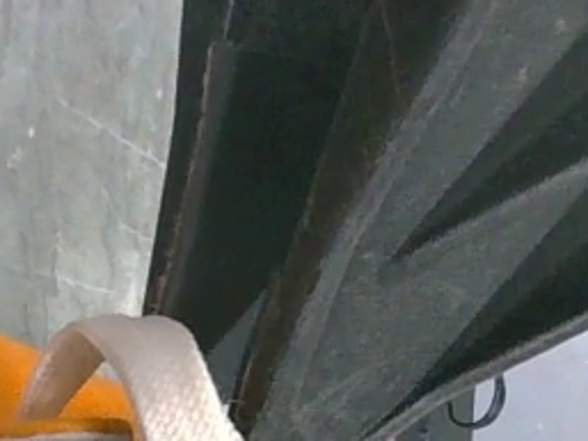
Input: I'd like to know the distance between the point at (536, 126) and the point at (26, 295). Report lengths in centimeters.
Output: About 13.9 cm, straight-line.
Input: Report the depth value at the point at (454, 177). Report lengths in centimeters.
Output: Maybe 11.5 cm.
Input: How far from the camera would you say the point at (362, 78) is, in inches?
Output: It's about 4.2 in away.
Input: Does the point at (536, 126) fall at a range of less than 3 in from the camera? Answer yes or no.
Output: no
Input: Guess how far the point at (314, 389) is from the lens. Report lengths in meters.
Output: Roughly 0.115 m from the viewpoint.
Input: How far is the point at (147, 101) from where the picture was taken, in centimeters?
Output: Depth: 27.6 cm.
